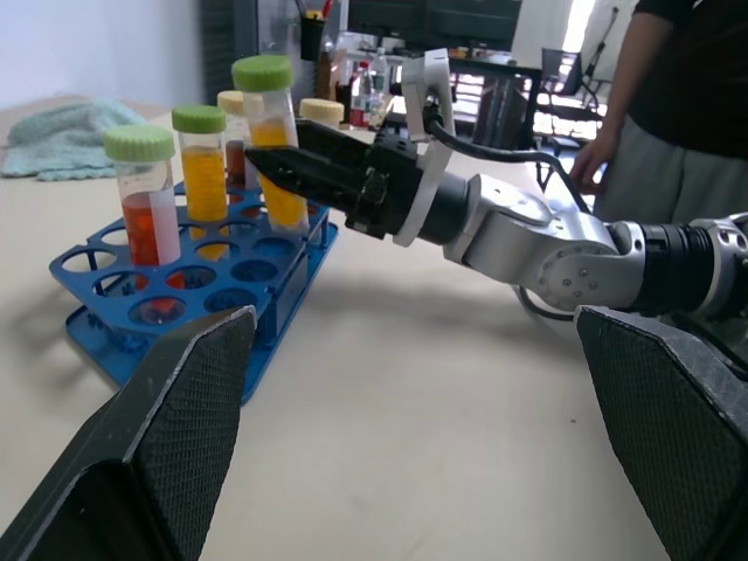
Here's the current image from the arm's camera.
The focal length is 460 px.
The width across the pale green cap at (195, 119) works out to 32 millimetres.
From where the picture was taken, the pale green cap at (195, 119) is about 292 millimetres away.
